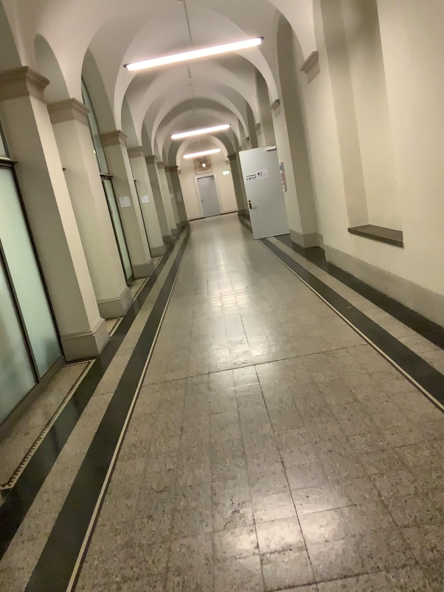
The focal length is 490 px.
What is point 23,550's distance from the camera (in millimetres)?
2381

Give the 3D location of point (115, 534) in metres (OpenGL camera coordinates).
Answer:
(-0.51, -1.19, -2.39)

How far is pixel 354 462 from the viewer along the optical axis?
257 centimetres

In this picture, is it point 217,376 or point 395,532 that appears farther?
point 217,376

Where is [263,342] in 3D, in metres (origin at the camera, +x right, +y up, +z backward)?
(0.41, -0.51, -4.74)

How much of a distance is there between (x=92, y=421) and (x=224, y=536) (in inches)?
71.4

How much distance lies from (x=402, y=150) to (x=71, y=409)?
3.61 metres

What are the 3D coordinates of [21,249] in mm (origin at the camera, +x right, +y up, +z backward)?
(-1938, 385, -4750)

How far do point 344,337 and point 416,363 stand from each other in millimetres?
904

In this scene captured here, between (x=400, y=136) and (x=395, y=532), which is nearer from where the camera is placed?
(x=395, y=532)

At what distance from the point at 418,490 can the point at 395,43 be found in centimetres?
347

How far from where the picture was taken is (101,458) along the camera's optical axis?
3148 millimetres

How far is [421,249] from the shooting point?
4.57 m

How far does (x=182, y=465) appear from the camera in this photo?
289cm

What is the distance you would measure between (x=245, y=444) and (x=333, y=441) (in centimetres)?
53

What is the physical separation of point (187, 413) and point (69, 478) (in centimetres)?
92

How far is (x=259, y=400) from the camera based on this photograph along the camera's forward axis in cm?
354

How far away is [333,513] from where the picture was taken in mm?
2229

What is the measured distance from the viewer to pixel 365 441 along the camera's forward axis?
108 inches

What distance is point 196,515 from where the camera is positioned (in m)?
2.40
